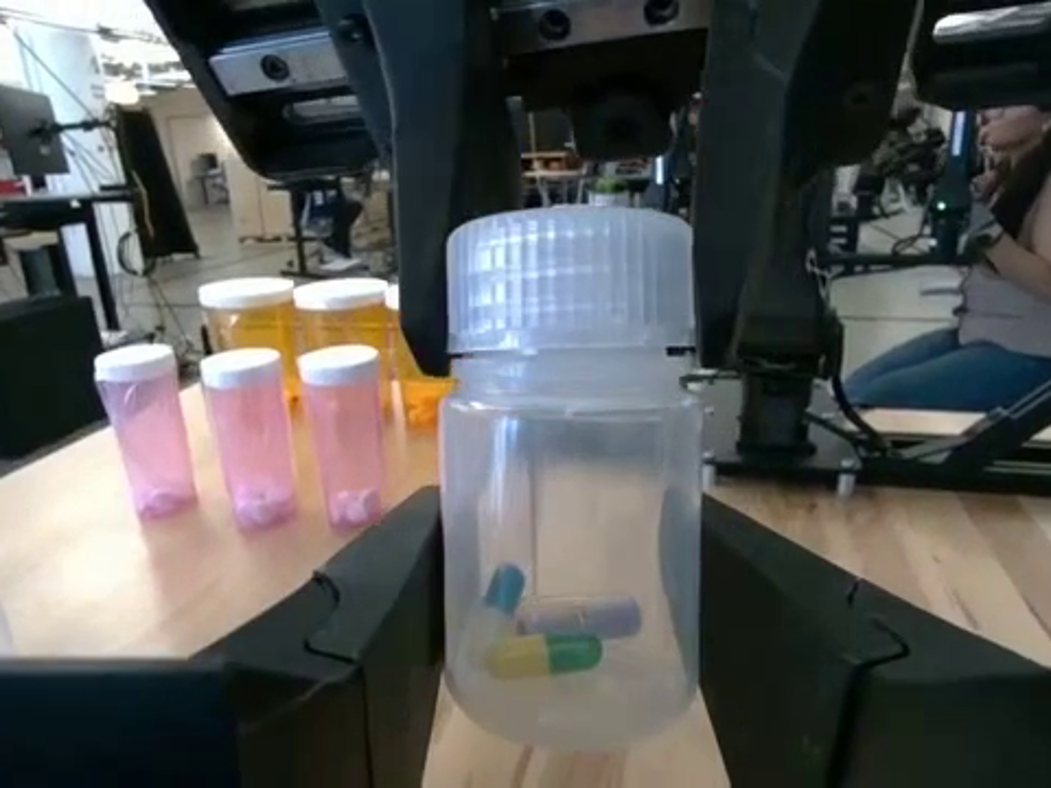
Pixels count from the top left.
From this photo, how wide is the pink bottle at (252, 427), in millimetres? approx. 26 millimetres
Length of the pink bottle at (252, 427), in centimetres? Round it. approx. 6 centimetres
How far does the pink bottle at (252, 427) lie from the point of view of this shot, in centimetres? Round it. approx. 25 centimetres
